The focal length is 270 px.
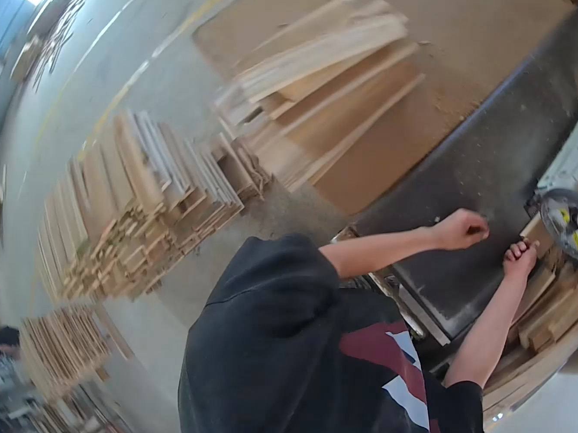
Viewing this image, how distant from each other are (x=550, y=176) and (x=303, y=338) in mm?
665

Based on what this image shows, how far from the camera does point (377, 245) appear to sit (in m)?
0.445

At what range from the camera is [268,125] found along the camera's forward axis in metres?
0.579

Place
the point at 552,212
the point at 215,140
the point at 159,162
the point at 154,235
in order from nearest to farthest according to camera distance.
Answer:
the point at 552,212 < the point at 159,162 < the point at 154,235 < the point at 215,140

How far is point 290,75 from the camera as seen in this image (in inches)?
19.05

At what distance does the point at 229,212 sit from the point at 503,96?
4.052 feet

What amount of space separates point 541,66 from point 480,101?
0.296m

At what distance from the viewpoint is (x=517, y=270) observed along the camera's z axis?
16.15 inches

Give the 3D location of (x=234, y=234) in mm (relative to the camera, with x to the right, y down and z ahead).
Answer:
(-316, 107, 1515)

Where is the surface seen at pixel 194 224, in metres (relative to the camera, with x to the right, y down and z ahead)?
(-0.424, 0.041, 1.144)

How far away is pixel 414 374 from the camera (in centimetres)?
24.6

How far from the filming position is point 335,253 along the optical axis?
1.381 feet

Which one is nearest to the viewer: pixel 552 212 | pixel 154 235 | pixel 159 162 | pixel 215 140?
pixel 552 212

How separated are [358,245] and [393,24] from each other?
0.480 m

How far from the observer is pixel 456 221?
46.3 centimetres

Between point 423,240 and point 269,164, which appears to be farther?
point 269,164

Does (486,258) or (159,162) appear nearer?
(486,258)

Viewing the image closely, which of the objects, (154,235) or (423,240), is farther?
(154,235)

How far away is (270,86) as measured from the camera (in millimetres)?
499

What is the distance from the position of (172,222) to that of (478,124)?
42.79 inches

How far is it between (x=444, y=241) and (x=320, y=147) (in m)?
0.331

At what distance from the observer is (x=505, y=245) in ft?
1.621

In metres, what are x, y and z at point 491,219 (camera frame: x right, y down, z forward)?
(0.478, 0.016, 0.503)
